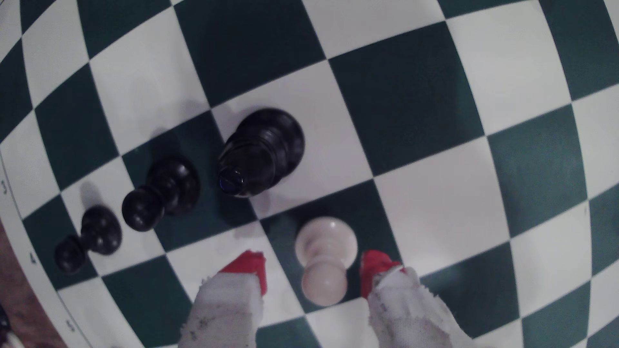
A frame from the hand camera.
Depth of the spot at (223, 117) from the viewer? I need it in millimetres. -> 112
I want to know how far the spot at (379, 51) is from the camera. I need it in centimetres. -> 10.6
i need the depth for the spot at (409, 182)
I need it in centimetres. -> 11.6
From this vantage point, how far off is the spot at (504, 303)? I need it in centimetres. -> 12.7
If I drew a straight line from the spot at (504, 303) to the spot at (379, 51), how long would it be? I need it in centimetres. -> 9.9
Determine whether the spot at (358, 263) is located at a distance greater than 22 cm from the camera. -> nope
